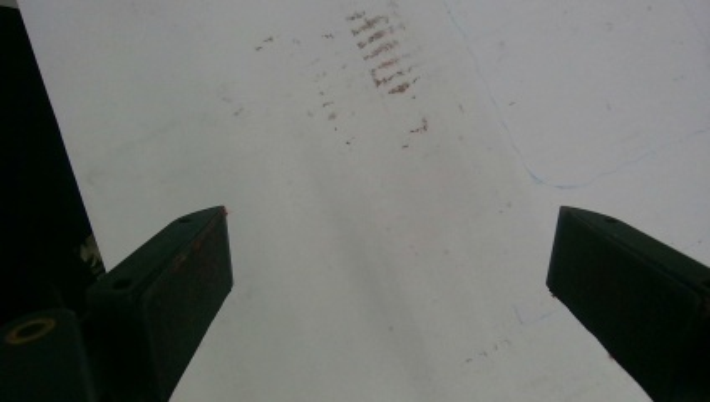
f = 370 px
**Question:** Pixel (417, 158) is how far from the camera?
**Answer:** 10.5 inches

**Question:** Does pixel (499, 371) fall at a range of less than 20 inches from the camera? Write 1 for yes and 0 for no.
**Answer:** 1

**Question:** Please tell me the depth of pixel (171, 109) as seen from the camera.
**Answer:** 10.4 inches

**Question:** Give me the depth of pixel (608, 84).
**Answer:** 11.0 inches

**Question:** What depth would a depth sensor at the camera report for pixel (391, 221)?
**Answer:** 10.2 inches

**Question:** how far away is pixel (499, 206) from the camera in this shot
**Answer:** 10.4 inches

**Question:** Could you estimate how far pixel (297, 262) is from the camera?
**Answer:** 10.0 inches

